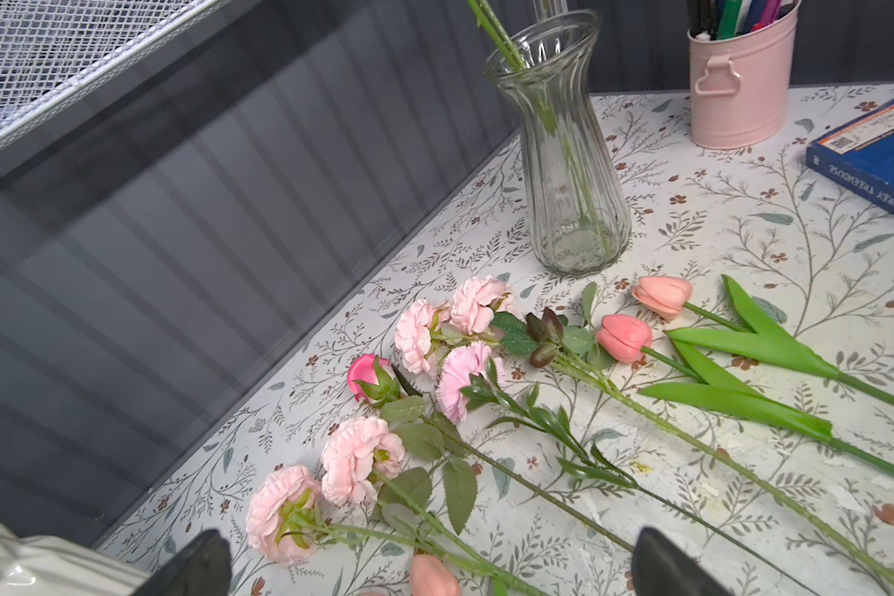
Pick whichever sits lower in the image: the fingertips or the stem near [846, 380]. the fingertips
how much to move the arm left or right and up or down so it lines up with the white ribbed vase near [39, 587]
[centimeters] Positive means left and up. 28, -21
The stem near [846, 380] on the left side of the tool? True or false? false
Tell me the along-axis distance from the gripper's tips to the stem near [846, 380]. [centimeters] 17
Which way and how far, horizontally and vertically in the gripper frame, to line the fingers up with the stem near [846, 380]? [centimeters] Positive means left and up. -29, -8
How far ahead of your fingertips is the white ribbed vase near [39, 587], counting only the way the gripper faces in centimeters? 12
